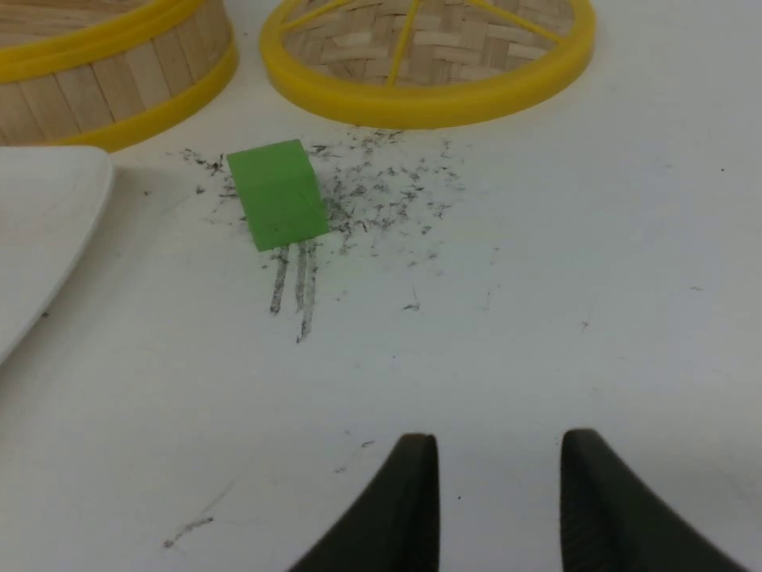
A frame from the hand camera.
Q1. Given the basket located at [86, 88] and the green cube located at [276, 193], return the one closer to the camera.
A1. green cube

